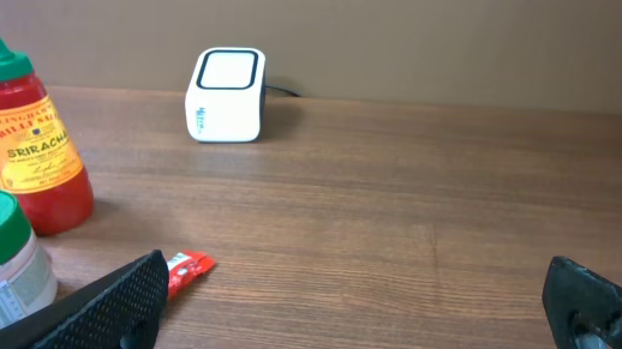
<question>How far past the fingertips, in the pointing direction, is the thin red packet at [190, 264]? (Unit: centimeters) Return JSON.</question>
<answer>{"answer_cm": 16.1}</answer>
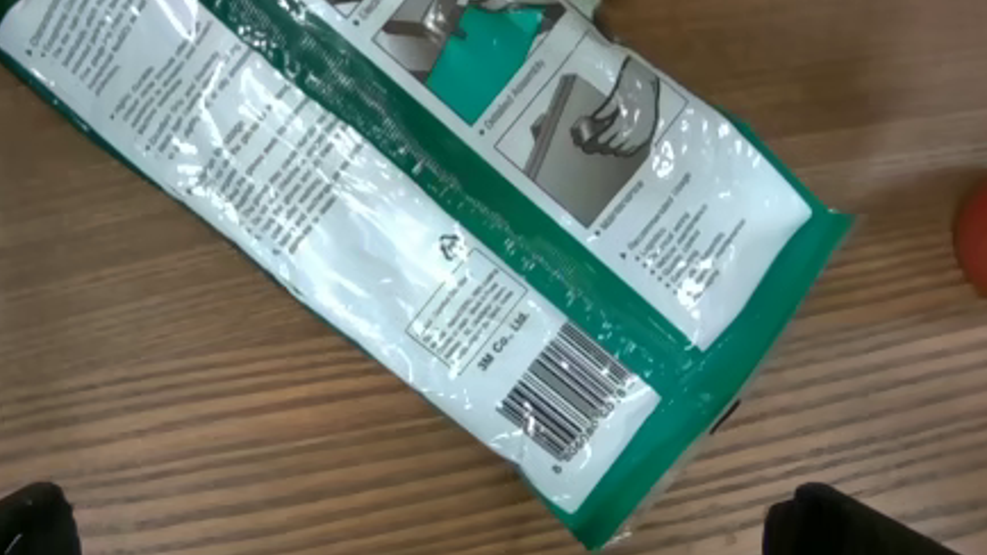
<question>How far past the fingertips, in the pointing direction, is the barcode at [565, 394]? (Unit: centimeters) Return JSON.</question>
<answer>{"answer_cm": 11.9}</answer>
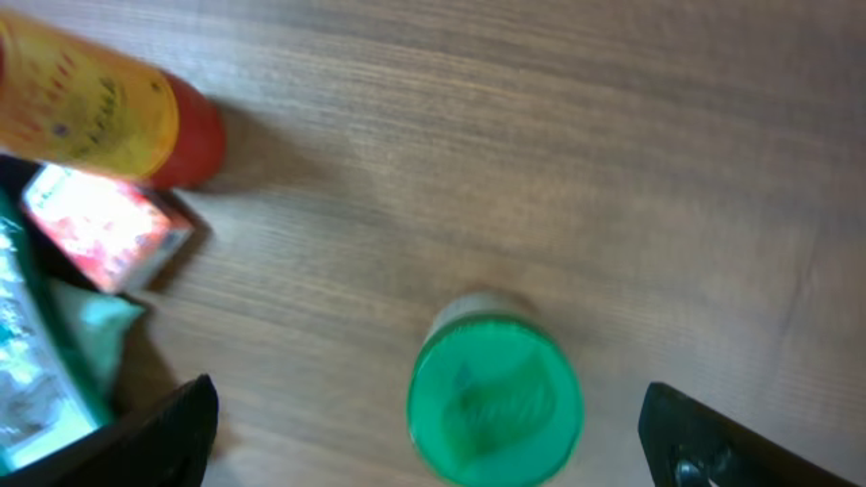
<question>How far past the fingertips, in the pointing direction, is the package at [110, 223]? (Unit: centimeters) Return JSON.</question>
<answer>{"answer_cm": 14.6}</answer>
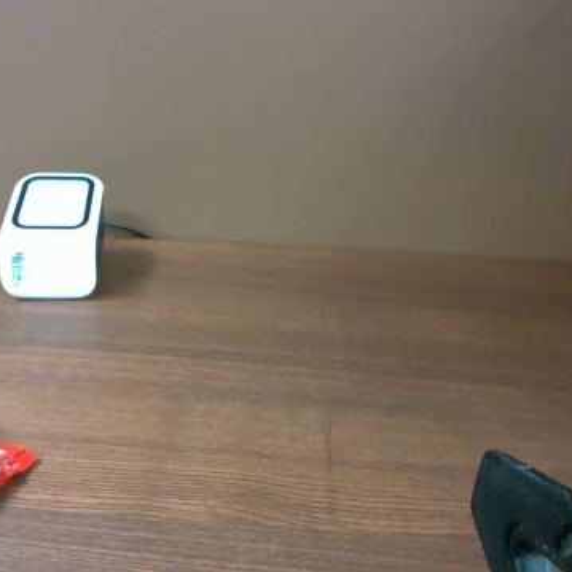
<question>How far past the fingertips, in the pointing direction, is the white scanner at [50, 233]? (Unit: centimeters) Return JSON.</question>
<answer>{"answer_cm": 38.0}</answer>
